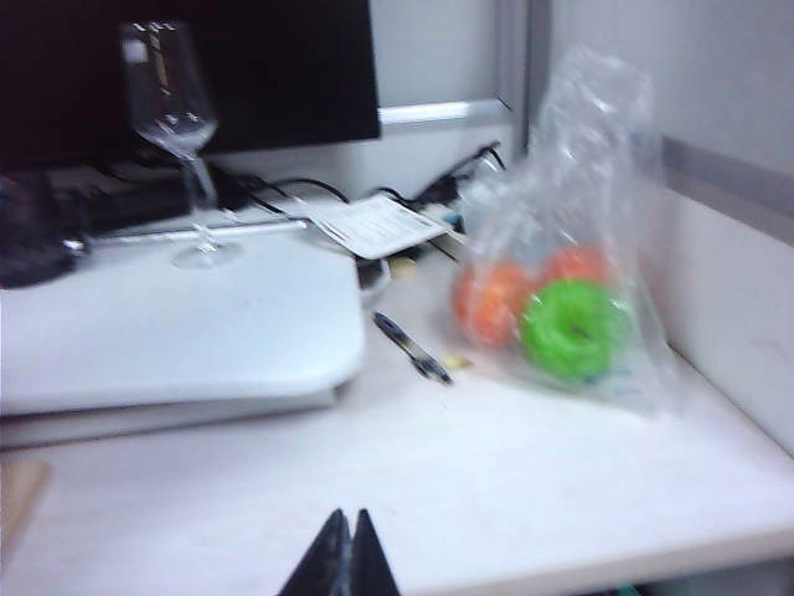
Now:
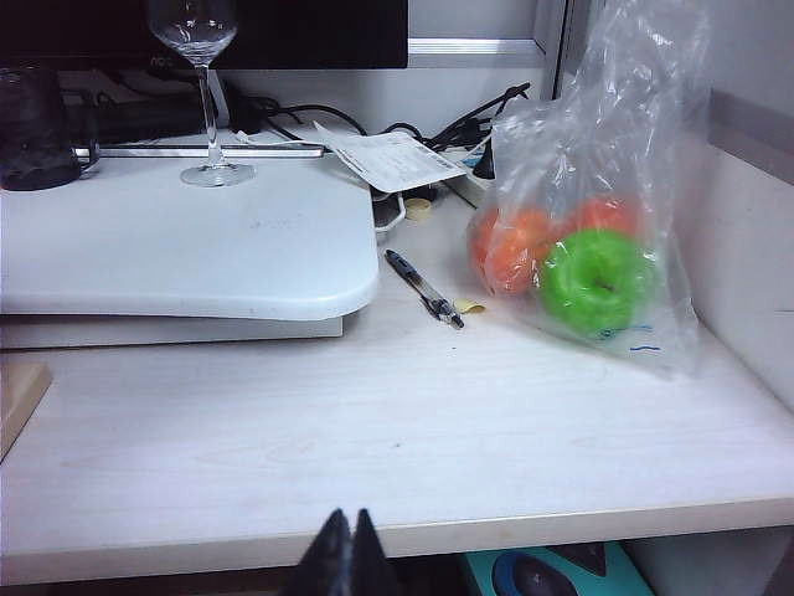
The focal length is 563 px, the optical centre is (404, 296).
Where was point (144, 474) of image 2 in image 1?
[146, 565]
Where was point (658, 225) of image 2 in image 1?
[623, 274]
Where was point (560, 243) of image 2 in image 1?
[535, 297]
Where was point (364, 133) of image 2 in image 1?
[345, 200]
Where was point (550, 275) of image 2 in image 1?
[528, 327]
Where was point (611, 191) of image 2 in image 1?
[576, 245]
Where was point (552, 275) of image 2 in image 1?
[531, 327]
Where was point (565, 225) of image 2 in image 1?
[538, 279]
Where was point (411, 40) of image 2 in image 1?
[382, 110]
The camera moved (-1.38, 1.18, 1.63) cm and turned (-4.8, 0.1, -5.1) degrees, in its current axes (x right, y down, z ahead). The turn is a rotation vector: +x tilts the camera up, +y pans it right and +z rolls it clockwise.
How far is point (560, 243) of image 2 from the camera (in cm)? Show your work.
Same point in image 1: (535, 297)
Lens distortion: small
Corrected for the turn = (535, 297) rotated by (4.8, -0.1, 5.1) degrees = (536, 261)
Parallax in x = 536 - 560 = -24 px
Pixels from centre = 536 - 404 = 132 px
Depth = (focal length · move right - pixels from centre · move ahead) / parallax = (563 · (-1.38) - 132 · 1.63) / (-24) = (-776.94 - 215.16) / (-24) = -992.1 / (-24) = 41.3 cm
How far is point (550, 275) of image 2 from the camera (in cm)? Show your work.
Same point in image 1: (528, 327)
Lens distortion: small
Corrected for the turn = (528, 327) rotated by (4.8, -0.1, 5.1) degrees = (526, 291)
Parallax in x = 526 - 550 = -24 px
Pixels from centre = 526 - 404 = 122 px
Depth = (focal length · move right - pixels from centre · move ahead) / parallax = (563 · (-1.38) - 122 · 1.63) / (-24) = (-776.94 - 198.86) / (-24) = -975.8 / (-24) = 40.7 cm
